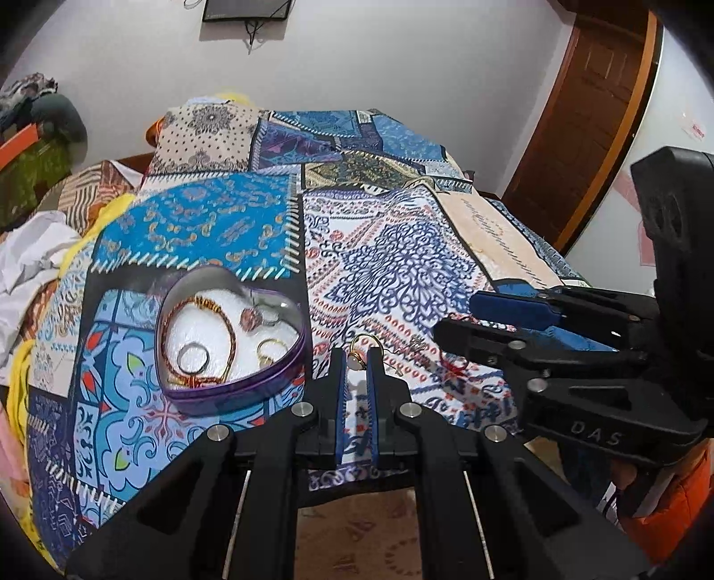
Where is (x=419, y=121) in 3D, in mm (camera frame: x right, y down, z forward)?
(380, -1023, 1432)

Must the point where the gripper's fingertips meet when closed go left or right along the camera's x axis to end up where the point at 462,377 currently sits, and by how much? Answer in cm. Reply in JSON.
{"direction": "right", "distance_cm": 6.2}

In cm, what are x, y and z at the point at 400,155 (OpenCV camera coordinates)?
(11.4, -35.4, 66.7)

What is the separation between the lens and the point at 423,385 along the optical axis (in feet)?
0.47

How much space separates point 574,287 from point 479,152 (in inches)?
79.78

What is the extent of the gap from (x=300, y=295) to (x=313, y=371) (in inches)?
2.88

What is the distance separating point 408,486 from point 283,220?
0.825 feet

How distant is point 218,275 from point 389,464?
0.17 meters

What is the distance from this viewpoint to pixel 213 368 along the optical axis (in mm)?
138

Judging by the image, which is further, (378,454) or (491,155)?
(491,155)

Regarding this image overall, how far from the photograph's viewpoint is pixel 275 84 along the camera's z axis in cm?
104.2

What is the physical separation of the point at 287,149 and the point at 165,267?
47.4 cm

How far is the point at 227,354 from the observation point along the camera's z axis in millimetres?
146

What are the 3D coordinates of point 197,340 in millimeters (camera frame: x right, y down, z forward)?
(-99, 33, 147)

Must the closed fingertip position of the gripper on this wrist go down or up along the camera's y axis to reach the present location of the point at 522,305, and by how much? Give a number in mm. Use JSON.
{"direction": "up", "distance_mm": 24}

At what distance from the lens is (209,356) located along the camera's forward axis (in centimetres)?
14.2

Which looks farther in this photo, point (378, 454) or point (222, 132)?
point (222, 132)

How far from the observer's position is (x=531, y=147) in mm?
1607

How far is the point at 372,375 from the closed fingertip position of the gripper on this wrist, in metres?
0.03

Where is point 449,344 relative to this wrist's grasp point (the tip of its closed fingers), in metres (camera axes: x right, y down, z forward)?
(0.047, -0.006, 0.001)

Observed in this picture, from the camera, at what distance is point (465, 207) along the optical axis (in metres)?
0.39

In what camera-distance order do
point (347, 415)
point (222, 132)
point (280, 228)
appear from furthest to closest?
point (222, 132) → point (280, 228) → point (347, 415)

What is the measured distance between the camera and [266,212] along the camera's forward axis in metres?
0.27

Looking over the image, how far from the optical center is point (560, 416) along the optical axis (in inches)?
2.47

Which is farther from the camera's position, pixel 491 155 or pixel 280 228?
pixel 491 155

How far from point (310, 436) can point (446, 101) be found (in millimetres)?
1838

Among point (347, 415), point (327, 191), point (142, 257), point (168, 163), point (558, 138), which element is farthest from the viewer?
point (558, 138)
